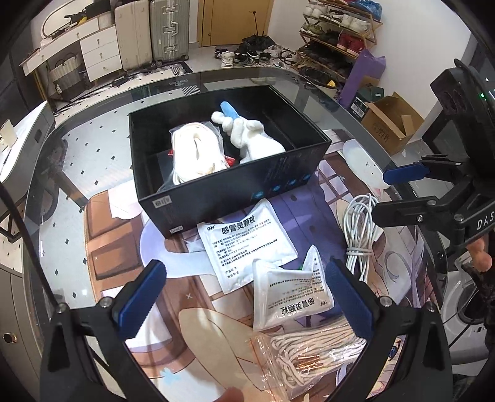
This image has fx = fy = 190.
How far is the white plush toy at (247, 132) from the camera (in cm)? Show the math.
True size ≈ 4.0 cm
Opposite edges: (231, 143), (262, 123)
Size in pixels = √((262 - 231)² + (143 - 123)²) = 37 px
Distance = focal length · true size / size in pixels = 190 · 4.0 / 37 = 20.5 cm
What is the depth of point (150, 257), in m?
0.164
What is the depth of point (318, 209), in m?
0.216
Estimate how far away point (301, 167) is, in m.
0.184
